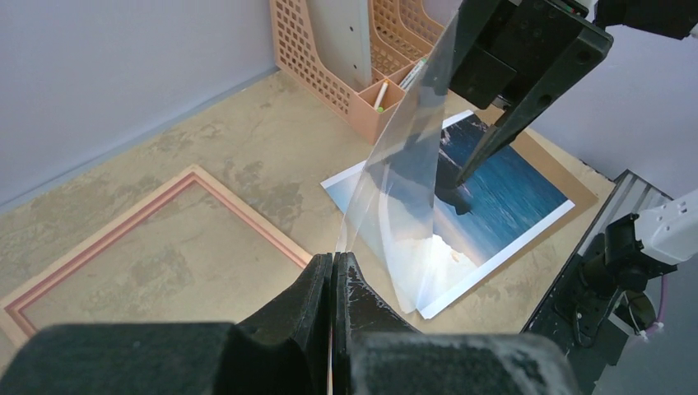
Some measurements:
In camera coordinates, the spot at (524, 77) has a depth of 25 centimetres.
In this image, the depth of the spot at (26, 143) is roughly 55 centimetres.
As the crow flies, the spot at (26, 143) to the spot at (252, 124) is 35 centimetres.
The range from the camera to the spot at (617, 304) is 56 centimetres.
From where the picture was taken, the spot at (329, 141) is about 71 centimetres away.
The vector from the spot at (524, 77) to the spot at (96, 113) has a length of 66 centimetres.
The photo places the spot at (96, 113) at a depth of 60 centimetres.
